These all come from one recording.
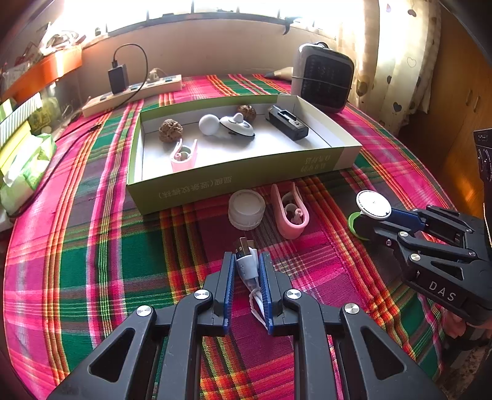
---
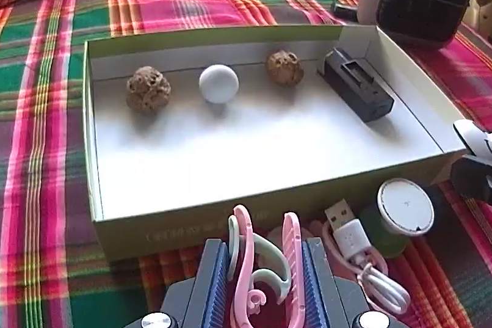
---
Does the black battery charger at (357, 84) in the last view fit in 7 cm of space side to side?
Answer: Yes.
